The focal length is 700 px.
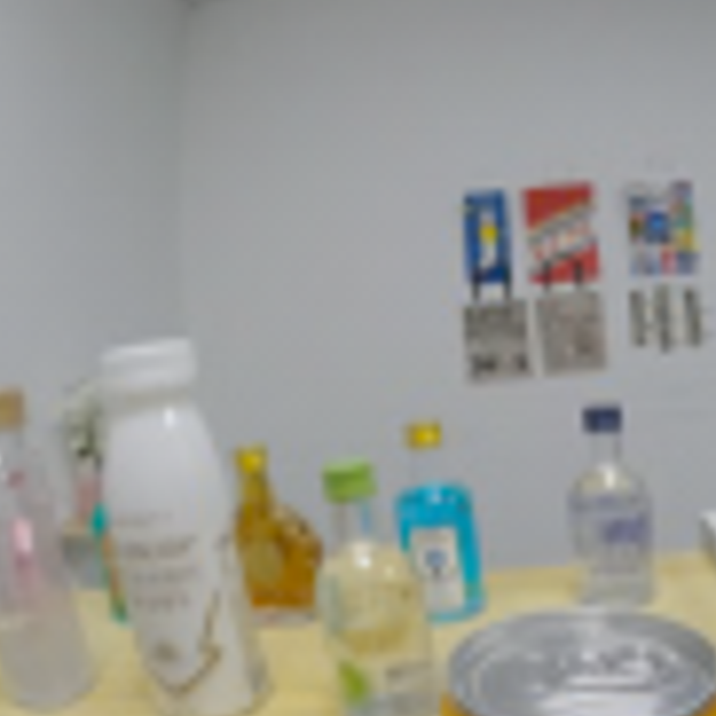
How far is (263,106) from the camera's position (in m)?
2.19

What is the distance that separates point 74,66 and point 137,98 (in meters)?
0.35

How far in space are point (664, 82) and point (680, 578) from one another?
196.9 centimetres

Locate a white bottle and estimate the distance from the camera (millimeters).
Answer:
(169, 546), 243 millimeters

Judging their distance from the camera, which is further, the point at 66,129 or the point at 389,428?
the point at 389,428

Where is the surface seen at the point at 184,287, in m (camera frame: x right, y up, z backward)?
(-0.592, 0.242, -2.259)

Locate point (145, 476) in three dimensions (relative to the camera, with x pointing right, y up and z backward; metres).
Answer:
(-0.081, -0.040, -0.244)

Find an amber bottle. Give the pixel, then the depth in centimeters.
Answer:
(279, 538), 35.0 centimeters

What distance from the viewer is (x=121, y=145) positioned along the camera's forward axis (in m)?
1.92

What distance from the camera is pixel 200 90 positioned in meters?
2.25

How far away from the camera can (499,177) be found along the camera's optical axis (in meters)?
1.99

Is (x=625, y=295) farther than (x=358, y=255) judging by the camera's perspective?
No

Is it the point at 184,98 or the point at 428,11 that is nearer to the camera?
the point at 428,11

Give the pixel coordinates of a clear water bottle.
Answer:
[609, 515]

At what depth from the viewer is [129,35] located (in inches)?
75.45

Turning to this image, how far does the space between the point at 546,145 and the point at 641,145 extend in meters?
0.28

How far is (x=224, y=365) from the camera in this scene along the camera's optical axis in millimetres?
2227

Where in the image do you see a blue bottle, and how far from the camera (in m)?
(436, 523), 0.316 m

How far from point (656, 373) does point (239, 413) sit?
4.286 feet

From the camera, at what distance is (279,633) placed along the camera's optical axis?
335mm

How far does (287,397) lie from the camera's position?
7.121 feet
